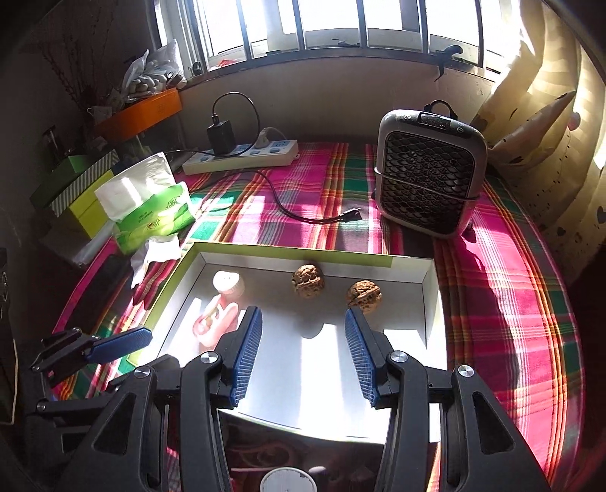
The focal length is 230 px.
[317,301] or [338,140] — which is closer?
[317,301]

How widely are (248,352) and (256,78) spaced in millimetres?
594

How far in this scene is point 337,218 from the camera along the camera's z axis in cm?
28.1

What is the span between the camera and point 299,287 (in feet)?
0.635

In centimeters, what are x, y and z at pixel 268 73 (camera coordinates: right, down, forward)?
(-7.8, -43.0, 43.1)

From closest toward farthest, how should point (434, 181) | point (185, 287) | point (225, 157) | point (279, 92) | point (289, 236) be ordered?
1. point (434, 181)
2. point (185, 287)
3. point (289, 236)
4. point (225, 157)
5. point (279, 92)

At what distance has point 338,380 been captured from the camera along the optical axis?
15.7 cm

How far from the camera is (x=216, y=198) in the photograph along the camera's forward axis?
0.362 m

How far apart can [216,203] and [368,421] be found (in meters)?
0.350

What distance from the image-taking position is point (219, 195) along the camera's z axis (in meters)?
0.367

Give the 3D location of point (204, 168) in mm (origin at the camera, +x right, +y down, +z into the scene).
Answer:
(-205, -183, 444)

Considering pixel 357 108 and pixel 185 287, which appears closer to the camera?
pixel 185 287

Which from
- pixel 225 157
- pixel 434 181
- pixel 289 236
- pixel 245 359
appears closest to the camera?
pixel 245 359

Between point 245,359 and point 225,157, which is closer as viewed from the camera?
point 245,359

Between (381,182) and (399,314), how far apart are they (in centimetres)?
14.0

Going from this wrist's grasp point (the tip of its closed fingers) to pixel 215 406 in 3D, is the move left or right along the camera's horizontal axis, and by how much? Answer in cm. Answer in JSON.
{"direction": "left", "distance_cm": 3.1}

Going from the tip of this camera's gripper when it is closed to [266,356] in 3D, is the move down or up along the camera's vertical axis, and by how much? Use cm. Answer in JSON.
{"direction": "down", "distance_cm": 4.8}

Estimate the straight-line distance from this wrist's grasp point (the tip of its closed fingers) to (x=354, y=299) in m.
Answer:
0.067

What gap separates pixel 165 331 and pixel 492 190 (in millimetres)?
528

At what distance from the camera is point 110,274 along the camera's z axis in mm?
274

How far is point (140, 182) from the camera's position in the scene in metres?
0.276

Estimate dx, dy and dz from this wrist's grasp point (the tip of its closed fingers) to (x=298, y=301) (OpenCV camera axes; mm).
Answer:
(-4, 7, 81)

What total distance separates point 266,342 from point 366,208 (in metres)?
0.204

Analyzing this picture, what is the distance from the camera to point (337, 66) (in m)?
0.386

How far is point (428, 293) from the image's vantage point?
181 mm

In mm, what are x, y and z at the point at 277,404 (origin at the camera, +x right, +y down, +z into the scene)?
(-18, 113, 149)

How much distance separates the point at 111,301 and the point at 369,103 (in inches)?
24.02
